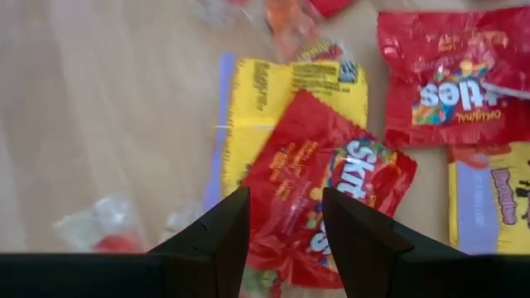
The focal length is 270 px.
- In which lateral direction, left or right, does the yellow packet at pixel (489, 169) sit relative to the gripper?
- right
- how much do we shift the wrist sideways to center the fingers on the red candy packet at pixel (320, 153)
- right 14 mm
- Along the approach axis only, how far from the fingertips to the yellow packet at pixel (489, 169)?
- about 13 mm
